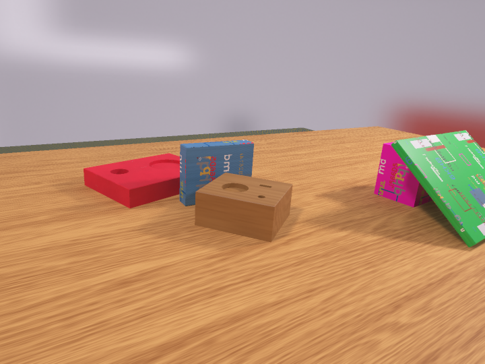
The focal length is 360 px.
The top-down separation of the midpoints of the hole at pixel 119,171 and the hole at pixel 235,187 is 12.8 centimetres.
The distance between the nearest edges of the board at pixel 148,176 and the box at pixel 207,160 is 1.5 centimetres.
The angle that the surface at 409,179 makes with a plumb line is 0°.
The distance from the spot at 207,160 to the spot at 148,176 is 6.3 centimetres.
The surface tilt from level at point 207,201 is 90°.
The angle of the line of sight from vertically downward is 72°.
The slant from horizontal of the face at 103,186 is 90°.
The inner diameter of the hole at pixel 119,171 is 1.8 centimetres.
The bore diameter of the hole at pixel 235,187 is 2.2 centimetres.
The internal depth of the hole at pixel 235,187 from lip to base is 0.4 centimetres.
